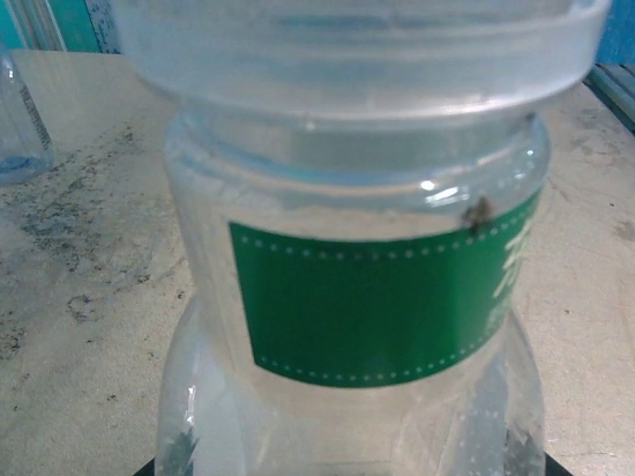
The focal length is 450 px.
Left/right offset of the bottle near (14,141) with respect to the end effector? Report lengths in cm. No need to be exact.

left 23

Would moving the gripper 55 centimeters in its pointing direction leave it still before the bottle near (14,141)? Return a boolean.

False

